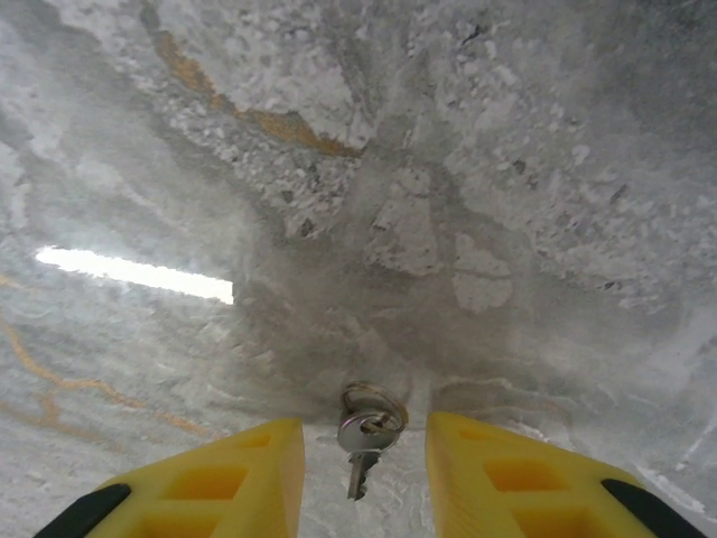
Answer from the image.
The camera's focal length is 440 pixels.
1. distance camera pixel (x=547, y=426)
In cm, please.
9.7
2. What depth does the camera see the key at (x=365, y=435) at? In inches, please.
3.9
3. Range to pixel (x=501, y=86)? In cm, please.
6.9
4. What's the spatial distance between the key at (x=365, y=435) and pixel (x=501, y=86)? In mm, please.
76
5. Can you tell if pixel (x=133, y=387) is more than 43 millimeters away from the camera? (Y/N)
Y
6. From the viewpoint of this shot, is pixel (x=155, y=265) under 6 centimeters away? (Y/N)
N
